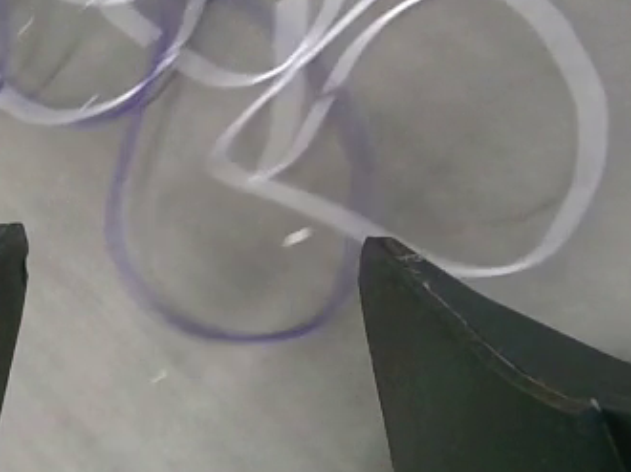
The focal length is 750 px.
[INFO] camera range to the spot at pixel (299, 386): 23.7 centimeters.
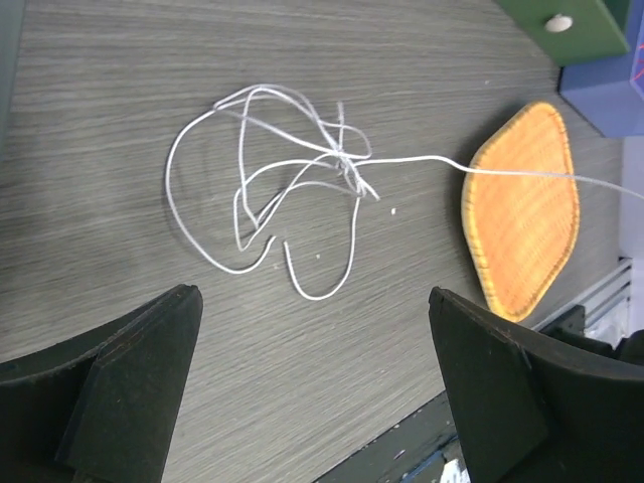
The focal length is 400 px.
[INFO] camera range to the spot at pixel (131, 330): 9.5 centimeters.
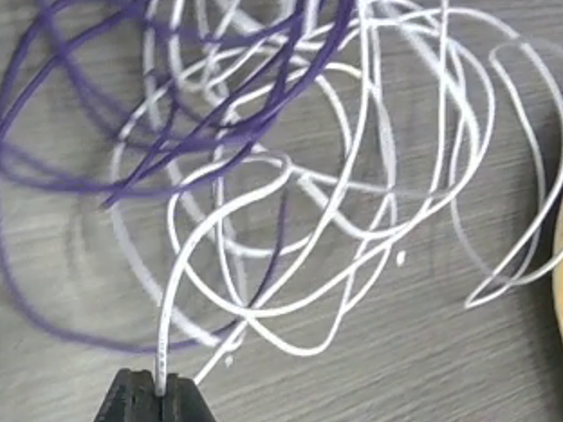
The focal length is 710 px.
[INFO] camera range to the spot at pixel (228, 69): 20.7 centimeters.
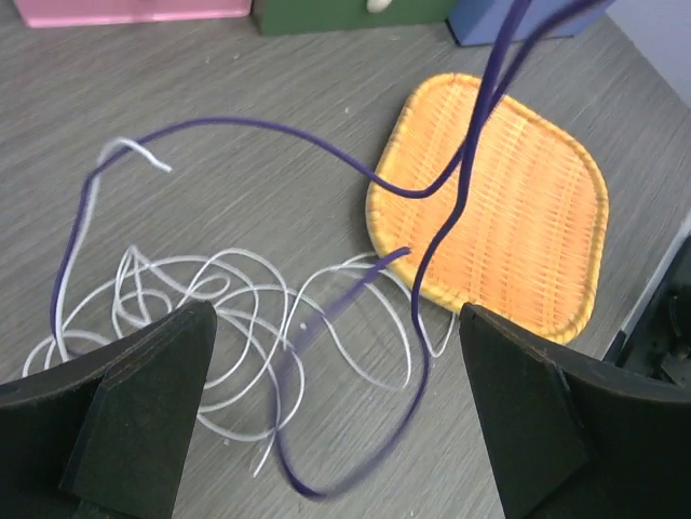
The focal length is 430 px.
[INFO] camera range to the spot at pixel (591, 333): 34.8 centimeters.
